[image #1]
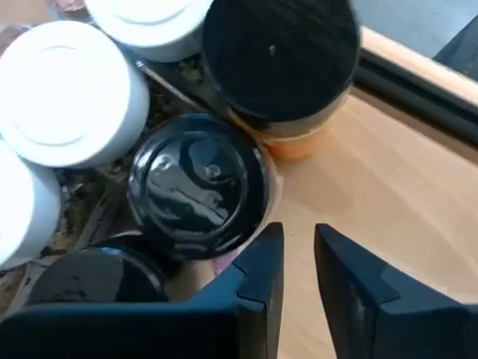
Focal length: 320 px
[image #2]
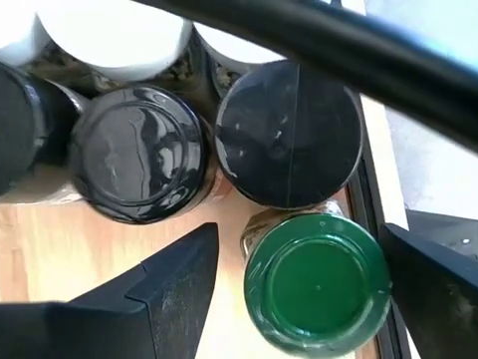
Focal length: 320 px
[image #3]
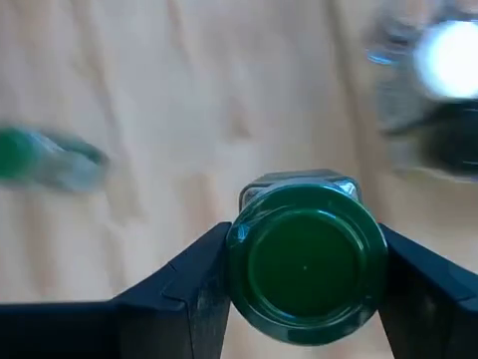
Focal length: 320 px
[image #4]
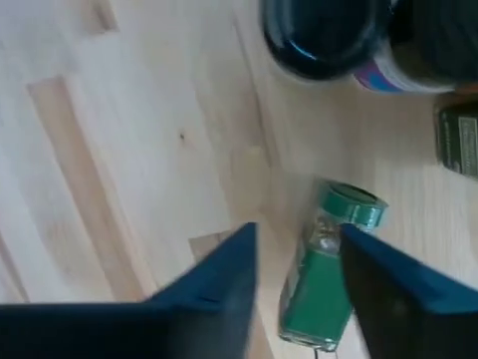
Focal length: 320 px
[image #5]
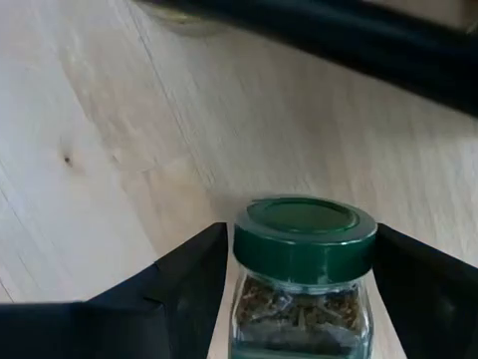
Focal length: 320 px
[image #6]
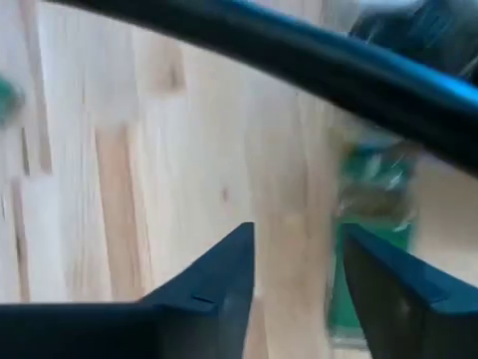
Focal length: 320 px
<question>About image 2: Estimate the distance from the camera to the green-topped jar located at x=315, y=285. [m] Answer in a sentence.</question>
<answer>The range from the camera to the green-topped jar located at x=315, y=285 is 0.089 m.</answer>
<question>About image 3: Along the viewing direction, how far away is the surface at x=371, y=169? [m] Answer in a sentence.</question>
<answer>In camera coordinates, the surface at x=371, y=169 has a depth of 0.318 m.</answer>
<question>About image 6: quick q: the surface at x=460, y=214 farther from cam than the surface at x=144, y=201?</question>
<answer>no</answer>
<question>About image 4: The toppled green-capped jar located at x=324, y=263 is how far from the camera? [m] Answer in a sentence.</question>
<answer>The toppled green-capped jar located at x=324, y=263 sits 0.195 m from the camera.</answer>
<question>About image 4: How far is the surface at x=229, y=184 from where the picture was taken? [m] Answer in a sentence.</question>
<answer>Relative to the camera, the surface at x=229, y=184 sits at a depth of 0.279 m.</answer>
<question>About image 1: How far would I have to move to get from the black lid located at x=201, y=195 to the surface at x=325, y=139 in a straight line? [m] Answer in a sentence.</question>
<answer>From the black lid located at x=201, y=195 to the surface at x=325, y=139 it is 0.117 m.</answer>
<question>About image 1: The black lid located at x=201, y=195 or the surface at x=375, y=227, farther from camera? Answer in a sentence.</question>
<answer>Depth comparison of the black lid located at x=201, y=195 and the surface at x=375, y=227: the farther is the surface at x=375, y=227.</answer>
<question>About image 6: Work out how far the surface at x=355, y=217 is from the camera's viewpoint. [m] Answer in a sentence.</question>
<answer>The z-distance from the camera to the surface at x=355, y=217 is 0.251 m.</answer>
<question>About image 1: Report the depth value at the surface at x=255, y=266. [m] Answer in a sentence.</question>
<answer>The surface at x=255, y=266 lies at roughly 0.072 m from the camera.</answer>
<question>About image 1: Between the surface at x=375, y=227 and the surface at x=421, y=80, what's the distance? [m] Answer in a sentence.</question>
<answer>As the crow flies, the surface at x=375, y=227 to the surface at x=421, y=80 is 0.108 m.</answer>
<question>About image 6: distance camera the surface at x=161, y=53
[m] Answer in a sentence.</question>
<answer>The range from the camera to the surface at x=161, y=53 is 0.290 m.</answer>
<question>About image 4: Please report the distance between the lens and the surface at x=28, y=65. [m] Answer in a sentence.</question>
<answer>The surface at x=28, y=65 appears at a camera distance of 0.271 m.</answer>
